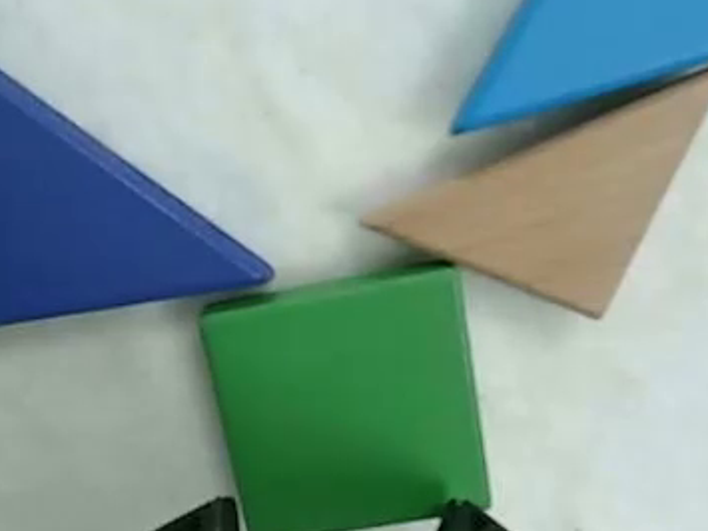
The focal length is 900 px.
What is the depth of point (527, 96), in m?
0.108
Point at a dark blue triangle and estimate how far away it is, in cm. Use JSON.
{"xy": [18, 186], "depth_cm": 11.7}
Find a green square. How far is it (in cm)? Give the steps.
Pixel: (344, 396)
Edges: (222, 426), (475, 384)
Size in pixels = sqrt((475 - 222)^2 + (426 - 384)^2) = 256 px
Physical size: about 3.5 cm
Distance = focal length * physical size / size in pixels = 900 * 3.5 / 256 = 12.3 cm
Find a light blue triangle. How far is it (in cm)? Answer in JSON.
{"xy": [639, 4], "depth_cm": 10.4}
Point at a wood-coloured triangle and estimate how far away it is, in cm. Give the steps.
Pixel: (565, 204)
Edges: (544, 140), (610, 300)
Size in pixels = sqrt((610 - 544)^2 + (300 - 140)^2) = 173 px
Physical size: about 2.2 cm
Distance = focal length * physical size / size in pixels = 900 * 2.2 / 173 = 11.4 cm
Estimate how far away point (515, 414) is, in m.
0.130
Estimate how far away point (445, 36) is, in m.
0.115
